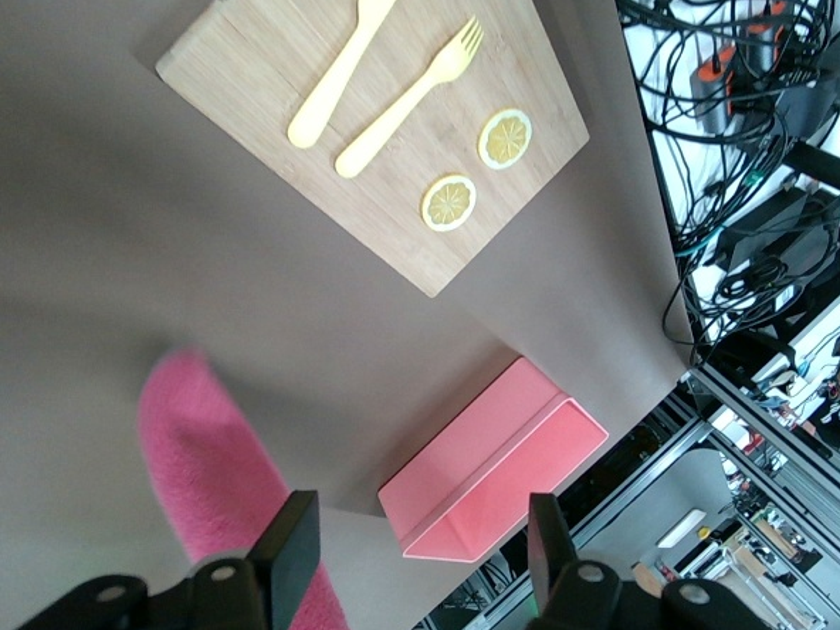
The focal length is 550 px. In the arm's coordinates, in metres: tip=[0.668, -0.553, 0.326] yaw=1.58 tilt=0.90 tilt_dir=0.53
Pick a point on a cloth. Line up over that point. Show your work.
Cloth: pixel (229, 476)
Where the gripper would land: (169, 94)
Offset right in the picture ≈ -0.074 m, after correcting for the viewing angle (in raw pixels, the point is right of the landing spot)
Offset up in the picture ≈ -0.227 m
Picture right, in the arm's axes = (cos(yaw), sin(yaw)) = (cos(1.58), sin(1.58)) = (-0.009, 1.000)
Picture up, in the arm's axes = (-sin(yaw), cos(yaw)) = (-1.000, -0.009)
Move = offset right · picture right + offset up · picture up = -0.074 · (-0.009, 1.000) + (-0.227) · (-1.000, -0.009) = (0.228, -0.072) m
New position = tip + move = (0.668, -0.553) + (0.228, -0.072) = (0.896, -0.625) m
Distance to move = √(0.228² + (-0.072)²) = 0.239 m
Already lined up (within 0.02 m)? 0.239 ≥ 0.02, so no
